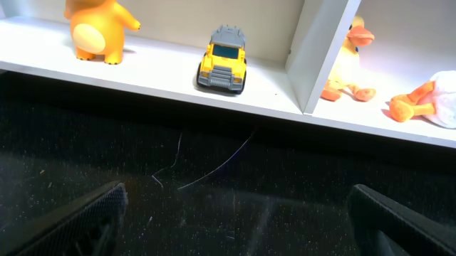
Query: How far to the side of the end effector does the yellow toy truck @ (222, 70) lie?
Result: 1.4 centimetres to the left
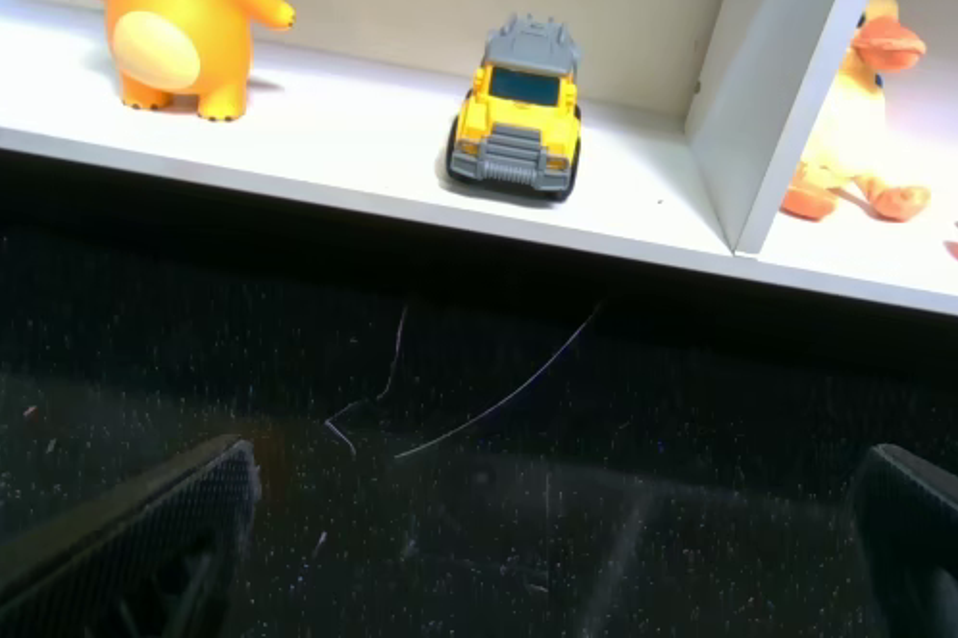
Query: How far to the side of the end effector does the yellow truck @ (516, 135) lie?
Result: 1.4 centimetres to the left
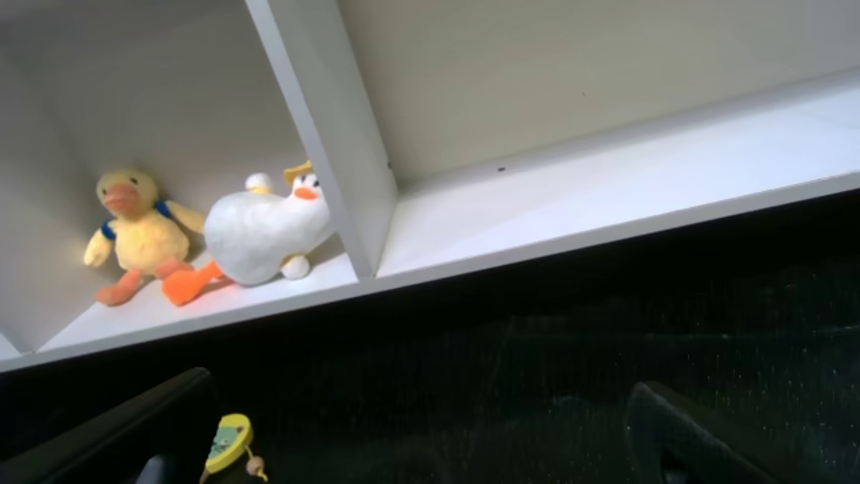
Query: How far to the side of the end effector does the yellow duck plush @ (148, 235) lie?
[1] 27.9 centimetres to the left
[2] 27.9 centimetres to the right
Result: 1
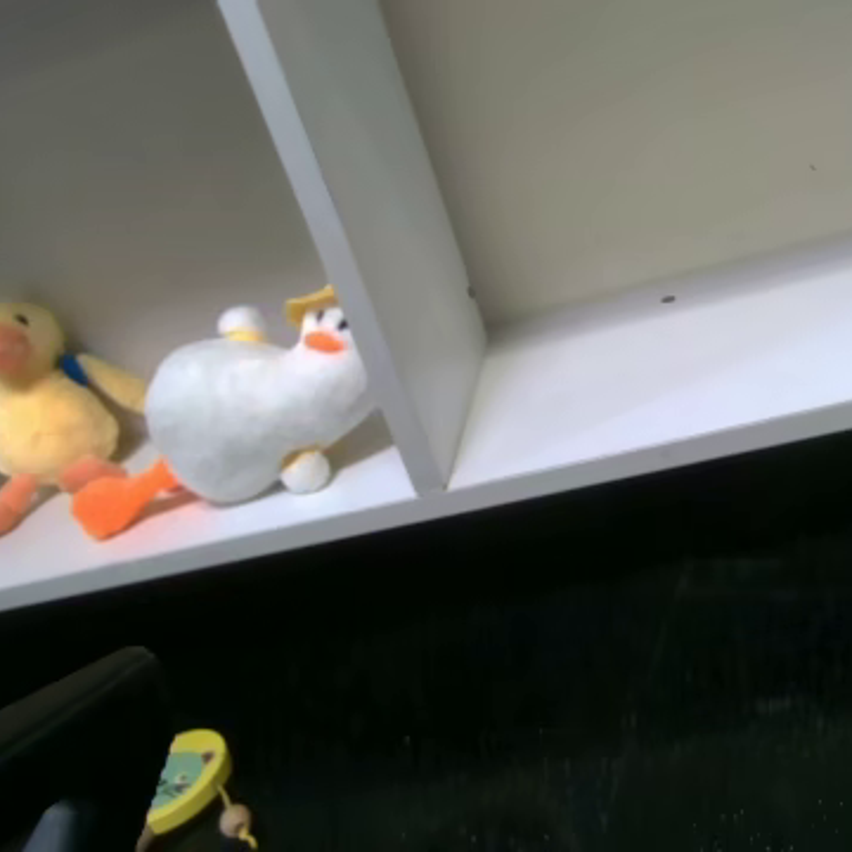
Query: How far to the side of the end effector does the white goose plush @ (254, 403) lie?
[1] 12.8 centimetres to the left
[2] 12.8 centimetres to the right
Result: 1
